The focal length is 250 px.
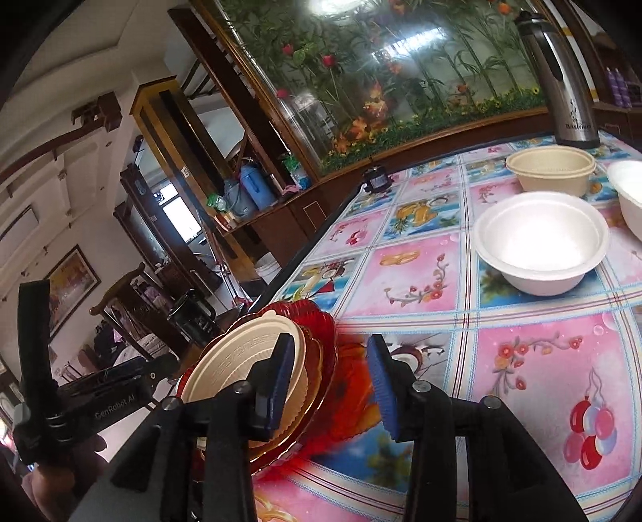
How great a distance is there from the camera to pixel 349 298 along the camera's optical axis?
292 mm

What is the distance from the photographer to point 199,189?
6.232 ft

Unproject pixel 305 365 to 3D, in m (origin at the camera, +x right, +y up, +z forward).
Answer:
(-0.016, -0.065, 0.171)

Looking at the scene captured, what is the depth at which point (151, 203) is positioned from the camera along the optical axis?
2.976 m

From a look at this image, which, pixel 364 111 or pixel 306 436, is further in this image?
pixel 364 111

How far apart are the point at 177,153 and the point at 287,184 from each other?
115.7 centimetres

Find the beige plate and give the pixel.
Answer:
[245,361]

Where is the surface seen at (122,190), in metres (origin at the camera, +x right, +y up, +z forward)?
(-3.746, 1.574, 3.154)

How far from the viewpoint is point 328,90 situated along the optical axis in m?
1.141

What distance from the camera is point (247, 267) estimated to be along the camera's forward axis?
2299 millimetres

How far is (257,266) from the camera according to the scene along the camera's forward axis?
2117 mm

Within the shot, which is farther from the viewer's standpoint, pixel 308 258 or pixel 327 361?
pixel 308 258

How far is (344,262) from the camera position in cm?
37.6

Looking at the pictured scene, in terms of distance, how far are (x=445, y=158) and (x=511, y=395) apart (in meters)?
0.605

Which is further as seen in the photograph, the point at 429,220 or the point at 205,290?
the point at 205,290

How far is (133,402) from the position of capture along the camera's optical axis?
0.105 metres

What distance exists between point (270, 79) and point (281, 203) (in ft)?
2.889
